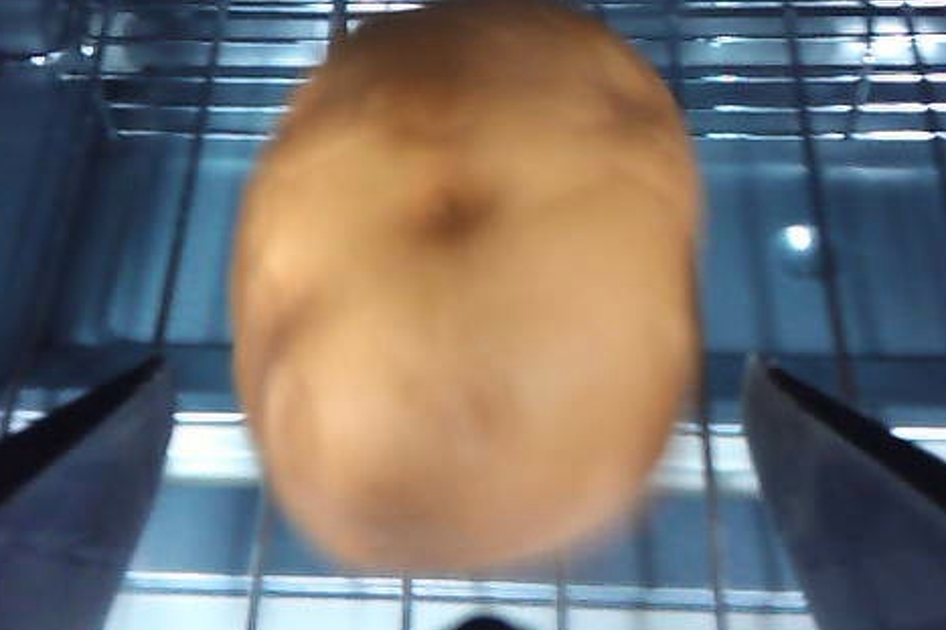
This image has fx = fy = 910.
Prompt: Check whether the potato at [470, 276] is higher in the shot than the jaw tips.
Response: yes

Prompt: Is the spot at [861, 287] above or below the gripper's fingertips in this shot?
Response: above

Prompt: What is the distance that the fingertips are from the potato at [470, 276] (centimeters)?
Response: 2.9 cm

